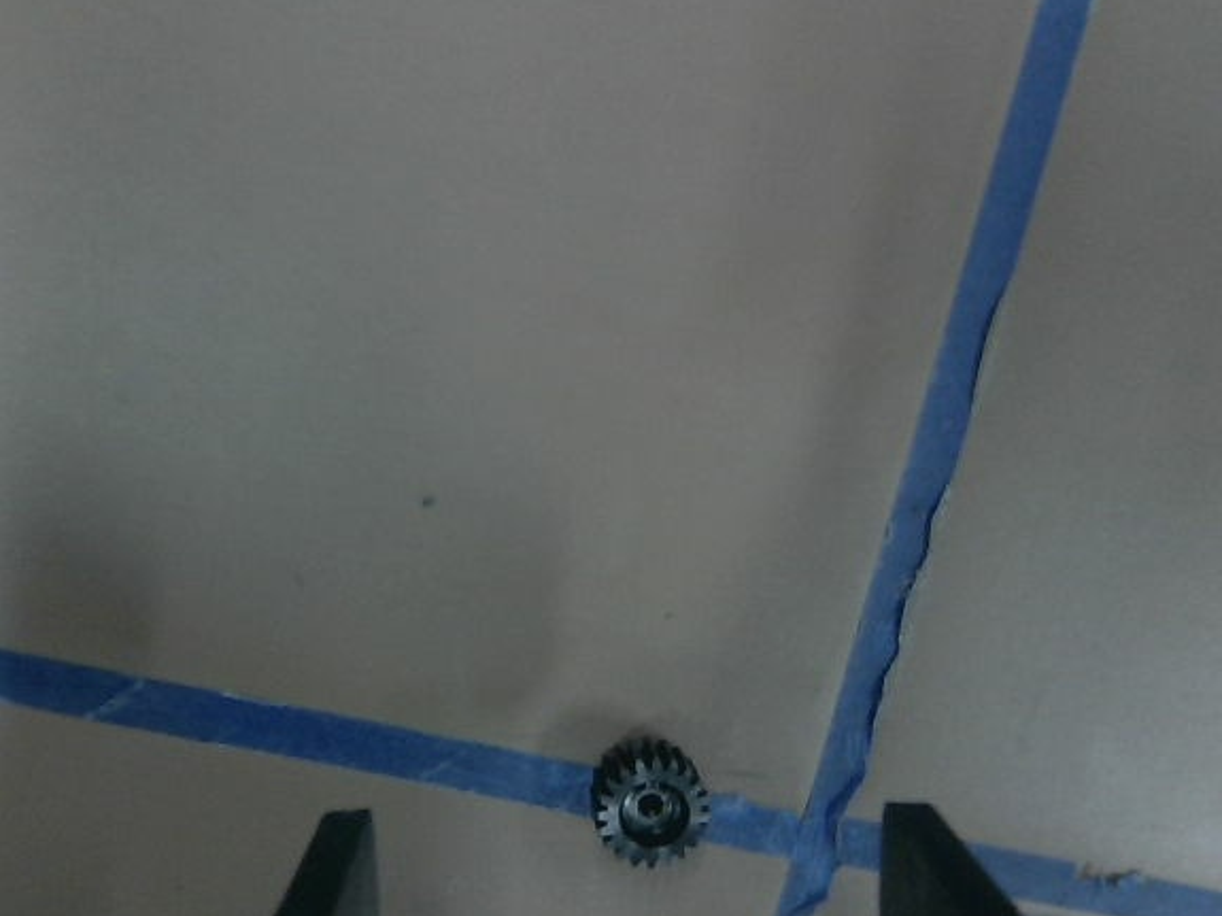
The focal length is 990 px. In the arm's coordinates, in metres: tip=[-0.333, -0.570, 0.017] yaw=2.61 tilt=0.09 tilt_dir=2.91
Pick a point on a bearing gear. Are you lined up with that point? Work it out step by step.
Bearing gear: pixel (651, 802)
Spot straight below the gripper: (600, 772)
Offset right in the image ≈ 0.011 m
Offset up in the image ≈ -0.006 m
Image right, in the arm's axes = (cos(yaw), sin(yaw)) = (cos(2.61), sin(2.61)) = (-0.862, 0.507)
Image up, in the arm's axes = (-sin(yaw), cos(yaw)) = (-0.507, -0.862)
Move = offset right × image right + offset up × image up = 0.011 × (-0.862, 0.507) + (-0.006) × (-0.507, -0.862) = (-0.006, 0.011) m
New position = tip + move = (-0.333, -0.570) + (-0.006, 0.011) = (-0.339, -0.559) m
Length of the move = √((-0.006)² + 0.011²) = 0.013 m
Lined up (within 0.02 m)? 0.013 < 0.02, so yes
